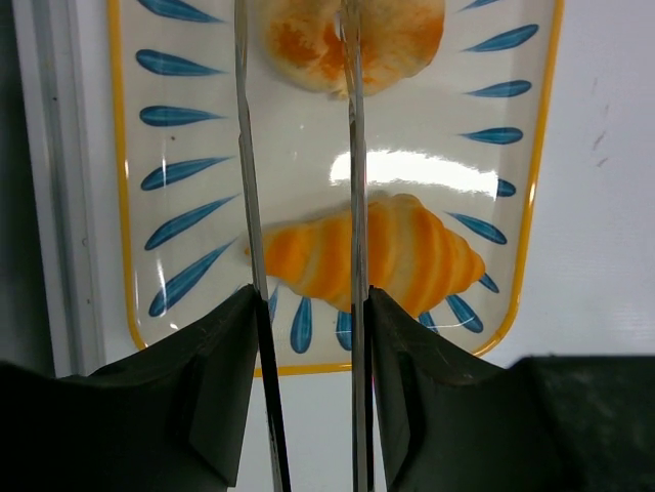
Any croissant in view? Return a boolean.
True
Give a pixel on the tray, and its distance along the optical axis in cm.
(532, 205), 29.4 cm
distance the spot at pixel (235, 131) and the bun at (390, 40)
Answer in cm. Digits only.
10.2
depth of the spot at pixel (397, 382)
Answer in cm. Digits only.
8.5
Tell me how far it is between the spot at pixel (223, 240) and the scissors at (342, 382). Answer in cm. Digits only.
Not in frame.
